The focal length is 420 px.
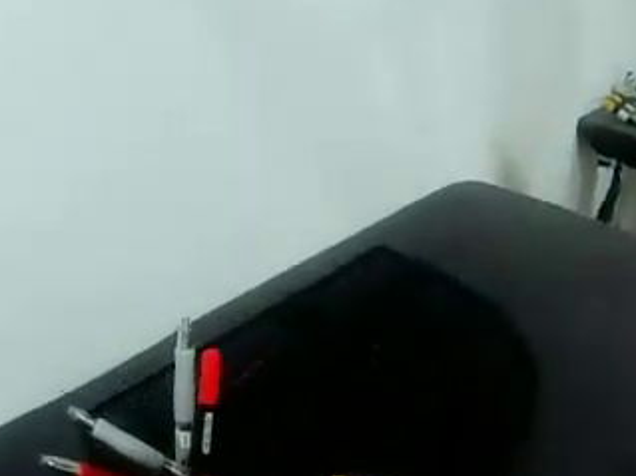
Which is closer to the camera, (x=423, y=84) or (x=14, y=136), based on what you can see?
(x=14, y=136)

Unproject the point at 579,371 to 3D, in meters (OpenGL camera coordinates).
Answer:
(0.216, -0.098, -0.282)

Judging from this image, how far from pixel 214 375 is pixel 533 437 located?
0.714 feet

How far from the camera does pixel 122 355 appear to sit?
359mm

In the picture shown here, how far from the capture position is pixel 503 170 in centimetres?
73.5

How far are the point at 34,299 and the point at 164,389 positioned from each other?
0.18 m

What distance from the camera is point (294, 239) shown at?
0.46 metres

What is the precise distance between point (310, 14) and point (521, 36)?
0.50 metres

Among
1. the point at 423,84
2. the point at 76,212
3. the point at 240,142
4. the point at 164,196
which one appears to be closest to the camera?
the point at 76,212

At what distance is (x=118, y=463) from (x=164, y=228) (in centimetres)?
22.8

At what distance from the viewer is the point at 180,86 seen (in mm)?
325

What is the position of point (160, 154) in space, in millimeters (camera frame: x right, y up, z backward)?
(-129, 73, -332)

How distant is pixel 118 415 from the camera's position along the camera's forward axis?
0.18 meters

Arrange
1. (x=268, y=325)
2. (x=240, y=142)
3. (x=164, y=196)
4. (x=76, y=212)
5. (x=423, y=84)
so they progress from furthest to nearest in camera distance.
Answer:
(x=423, y=84) > (x=240, y=142) > (x=164, y=196) > (x=76, y=212) > (x=268, y=325)

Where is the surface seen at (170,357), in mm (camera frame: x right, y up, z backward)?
(-133, -107, -353)

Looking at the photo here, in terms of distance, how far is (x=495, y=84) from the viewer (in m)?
0.64

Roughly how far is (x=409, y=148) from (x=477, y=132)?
180mm

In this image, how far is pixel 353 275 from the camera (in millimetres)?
263

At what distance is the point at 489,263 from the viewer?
1.393ft

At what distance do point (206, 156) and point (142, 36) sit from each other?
0.400ft

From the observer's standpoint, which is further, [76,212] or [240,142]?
[240,142]

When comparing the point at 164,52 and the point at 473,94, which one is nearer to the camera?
the point at 164,52

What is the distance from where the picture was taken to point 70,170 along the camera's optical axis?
283mm
